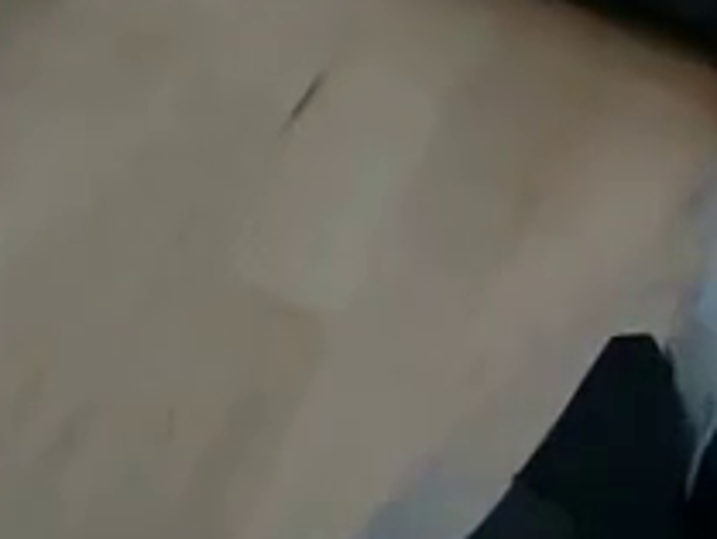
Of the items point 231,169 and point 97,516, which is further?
point 231,169

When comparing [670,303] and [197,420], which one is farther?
[670,303]

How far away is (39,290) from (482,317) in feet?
0.401

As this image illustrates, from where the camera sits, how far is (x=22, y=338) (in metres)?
0.302

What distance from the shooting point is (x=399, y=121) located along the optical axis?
0.382 m

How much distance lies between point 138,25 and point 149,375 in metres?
0.138

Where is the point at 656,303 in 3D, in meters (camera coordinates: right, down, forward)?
(0.097, 0.011, 0.354)

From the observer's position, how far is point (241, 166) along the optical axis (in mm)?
354

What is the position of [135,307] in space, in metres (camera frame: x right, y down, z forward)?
(-0.058, 0.010, 0.314)

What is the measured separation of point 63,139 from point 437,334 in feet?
0.411

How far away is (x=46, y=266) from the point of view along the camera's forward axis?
12.49 inches

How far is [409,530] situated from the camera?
0.945 feet

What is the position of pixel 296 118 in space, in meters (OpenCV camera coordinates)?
(-0.019, -0.050, 0.373)

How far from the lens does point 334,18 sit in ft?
1.342

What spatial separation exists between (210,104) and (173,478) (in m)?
0.132

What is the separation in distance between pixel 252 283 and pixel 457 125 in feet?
0.337

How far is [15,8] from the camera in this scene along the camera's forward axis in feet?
1.238

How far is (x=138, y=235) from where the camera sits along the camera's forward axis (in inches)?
13.00

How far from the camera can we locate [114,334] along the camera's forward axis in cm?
30.8

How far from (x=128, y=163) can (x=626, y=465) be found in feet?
0.945
